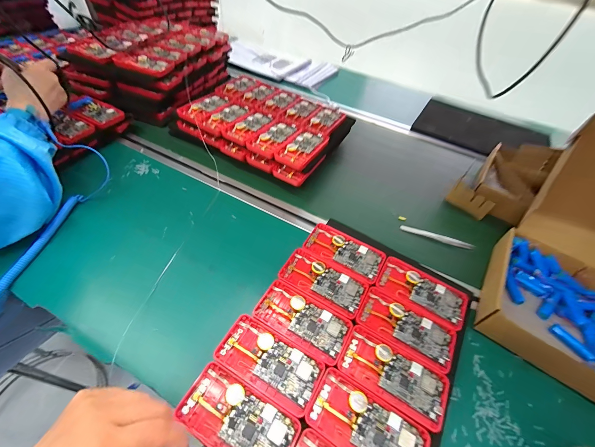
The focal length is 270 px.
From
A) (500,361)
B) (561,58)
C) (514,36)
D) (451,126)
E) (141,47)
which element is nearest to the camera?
(500,361)

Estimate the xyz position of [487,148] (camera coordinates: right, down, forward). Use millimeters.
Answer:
(473, -186, 668)

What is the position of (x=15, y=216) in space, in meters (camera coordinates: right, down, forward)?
(-0.387, -0.010, 0.367)

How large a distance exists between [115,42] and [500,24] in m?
1.31

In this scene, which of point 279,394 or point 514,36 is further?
point 514,36

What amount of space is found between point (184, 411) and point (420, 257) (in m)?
0.47

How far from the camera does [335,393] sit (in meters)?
0.30

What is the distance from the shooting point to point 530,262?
1.475 feet

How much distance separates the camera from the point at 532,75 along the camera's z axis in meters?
0.98

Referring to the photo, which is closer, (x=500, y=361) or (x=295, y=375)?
(x=295, y=375)

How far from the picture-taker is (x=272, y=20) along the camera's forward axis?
6.230ft

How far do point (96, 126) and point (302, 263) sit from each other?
51.7cm

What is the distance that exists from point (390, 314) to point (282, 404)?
0.18m

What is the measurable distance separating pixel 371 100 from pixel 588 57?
734 millimetres

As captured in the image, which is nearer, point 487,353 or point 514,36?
point 487,353

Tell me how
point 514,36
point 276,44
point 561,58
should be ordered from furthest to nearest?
point 276,44
point 514,36
point 561,58

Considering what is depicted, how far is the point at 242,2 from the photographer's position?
174.1 cm

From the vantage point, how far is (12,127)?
0.41 meters

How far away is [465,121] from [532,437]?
2.515 ft

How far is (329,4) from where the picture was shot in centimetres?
172.8

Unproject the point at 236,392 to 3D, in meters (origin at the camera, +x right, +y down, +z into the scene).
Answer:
(-0.066, 0.184, 0.291)

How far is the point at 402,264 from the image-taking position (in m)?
0.42

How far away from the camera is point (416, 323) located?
0.36 m
